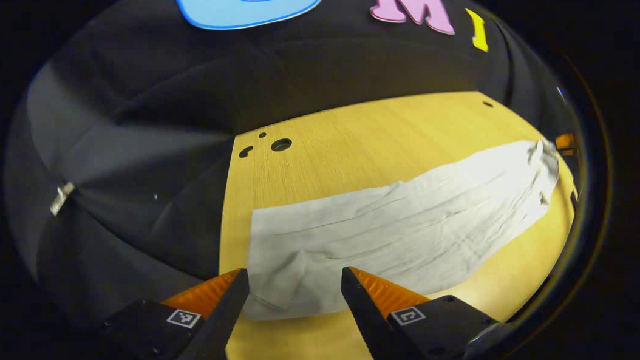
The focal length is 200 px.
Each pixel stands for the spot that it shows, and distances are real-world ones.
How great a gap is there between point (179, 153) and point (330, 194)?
0.463 meters

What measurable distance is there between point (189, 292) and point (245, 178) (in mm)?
351

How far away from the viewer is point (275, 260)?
0.797 feet

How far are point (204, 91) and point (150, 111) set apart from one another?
0.554 ft

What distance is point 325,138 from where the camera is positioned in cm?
49.2

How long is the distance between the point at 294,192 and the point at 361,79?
1.365 feet

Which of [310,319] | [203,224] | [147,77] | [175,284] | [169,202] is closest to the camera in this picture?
[310,319]

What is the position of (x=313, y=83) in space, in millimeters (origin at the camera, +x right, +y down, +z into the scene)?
(-9, -294, 464)

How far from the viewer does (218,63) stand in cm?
30.8

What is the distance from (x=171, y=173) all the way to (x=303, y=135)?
41.7 cm

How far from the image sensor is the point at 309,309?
186 millimetres

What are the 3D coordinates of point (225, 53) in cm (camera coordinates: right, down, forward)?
(-18.5, -31.0, 29.1)

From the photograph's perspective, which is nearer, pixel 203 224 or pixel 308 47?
pixel 308 47

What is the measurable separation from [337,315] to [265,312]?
0.300 feet

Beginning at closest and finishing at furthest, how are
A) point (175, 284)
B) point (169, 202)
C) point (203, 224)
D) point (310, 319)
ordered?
point (310, 319)
point (175, 284)
point (169, 202)
point (203, 224)

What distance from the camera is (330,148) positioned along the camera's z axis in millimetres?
452

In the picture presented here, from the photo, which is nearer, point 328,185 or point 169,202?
point 328,185

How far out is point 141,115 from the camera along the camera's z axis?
324 mm

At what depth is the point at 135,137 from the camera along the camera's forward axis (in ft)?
1.098

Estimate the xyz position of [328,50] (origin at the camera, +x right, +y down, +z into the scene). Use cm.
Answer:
(3.4, -34.8, 36.7)

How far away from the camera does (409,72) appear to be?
486 millimetres

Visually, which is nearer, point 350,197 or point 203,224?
point 350,197

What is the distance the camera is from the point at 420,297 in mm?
84
